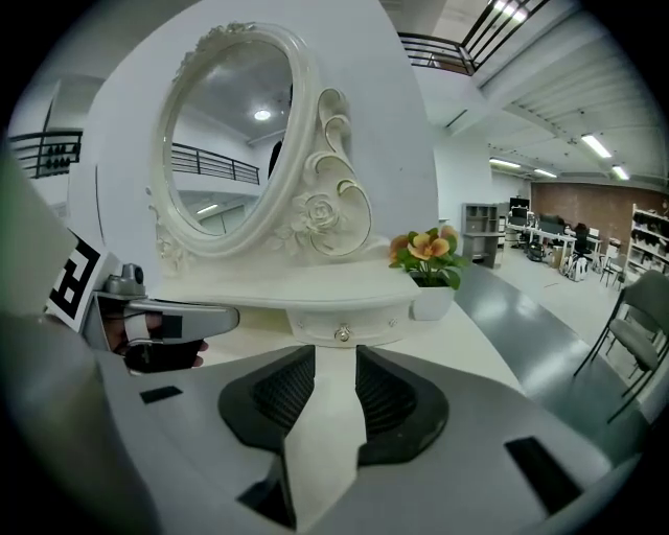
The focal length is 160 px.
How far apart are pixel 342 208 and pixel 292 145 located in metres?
0.139

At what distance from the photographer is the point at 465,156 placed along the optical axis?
231.5cm

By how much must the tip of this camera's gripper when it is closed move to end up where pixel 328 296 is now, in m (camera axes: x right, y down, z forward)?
(0.000, -0.019, 0.076)

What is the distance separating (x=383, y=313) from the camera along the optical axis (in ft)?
0.612

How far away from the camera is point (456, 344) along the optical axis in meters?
0.178

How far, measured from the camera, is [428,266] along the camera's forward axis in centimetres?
20.5

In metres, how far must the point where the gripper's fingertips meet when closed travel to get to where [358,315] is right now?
0.088

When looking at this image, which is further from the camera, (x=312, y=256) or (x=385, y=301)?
(x=312, y=256)

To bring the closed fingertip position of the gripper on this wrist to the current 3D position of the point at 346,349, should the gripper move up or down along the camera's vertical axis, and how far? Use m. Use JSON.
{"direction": "down", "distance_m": 0.065}

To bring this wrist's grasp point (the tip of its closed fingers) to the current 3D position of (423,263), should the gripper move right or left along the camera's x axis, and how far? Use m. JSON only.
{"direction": "right", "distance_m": 0.133}

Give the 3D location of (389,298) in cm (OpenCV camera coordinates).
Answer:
(5.8, 3.4, 16.3)

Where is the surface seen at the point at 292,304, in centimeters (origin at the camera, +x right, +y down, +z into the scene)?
(-5.1, 4.5, 18.1)

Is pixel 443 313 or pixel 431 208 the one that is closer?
pixel 443 313

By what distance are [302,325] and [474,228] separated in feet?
13.431

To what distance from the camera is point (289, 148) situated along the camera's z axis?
22.4 centimetres

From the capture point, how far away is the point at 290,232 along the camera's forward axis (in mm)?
288

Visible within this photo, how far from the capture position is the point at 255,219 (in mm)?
274

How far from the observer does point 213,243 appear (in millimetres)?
307

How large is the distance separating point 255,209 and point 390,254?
26.0cm

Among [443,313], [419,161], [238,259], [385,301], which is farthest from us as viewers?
[238,259]

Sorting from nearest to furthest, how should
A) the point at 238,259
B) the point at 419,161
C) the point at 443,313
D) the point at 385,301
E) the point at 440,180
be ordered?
1. the point at 385,301
2. the point at 443,313
3. the point at 419,161
4. the point at 238,259
5. the point at 440,180

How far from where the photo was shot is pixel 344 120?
0.204 meters

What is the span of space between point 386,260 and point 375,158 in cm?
19.4

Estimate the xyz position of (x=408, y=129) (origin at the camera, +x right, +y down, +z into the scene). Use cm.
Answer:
(14.1, -26.6, 23.1)

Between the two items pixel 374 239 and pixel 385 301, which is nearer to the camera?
pixel 385 301

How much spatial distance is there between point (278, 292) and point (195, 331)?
0.389 feet

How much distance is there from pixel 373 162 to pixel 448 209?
3.572m
